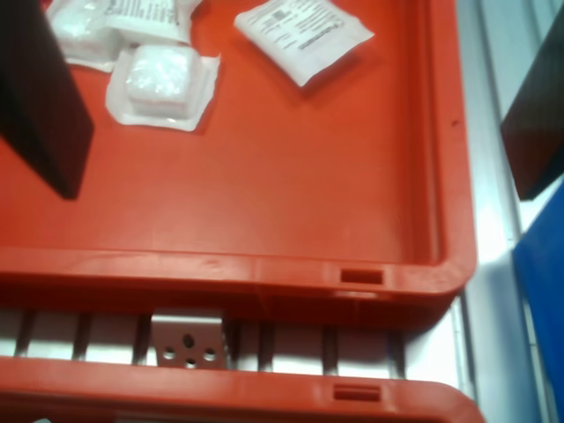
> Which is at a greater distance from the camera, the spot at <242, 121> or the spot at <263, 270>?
The more distant is the spot at <242, 121>.
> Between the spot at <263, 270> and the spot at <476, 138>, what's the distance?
It's about 8.0 inches.
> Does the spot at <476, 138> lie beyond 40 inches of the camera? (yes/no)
No
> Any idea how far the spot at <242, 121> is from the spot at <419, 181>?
Around 5.7 inches, point to point.
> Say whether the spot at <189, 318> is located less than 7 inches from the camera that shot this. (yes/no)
No
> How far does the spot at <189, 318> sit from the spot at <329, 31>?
My estimate is 9.3 inches.
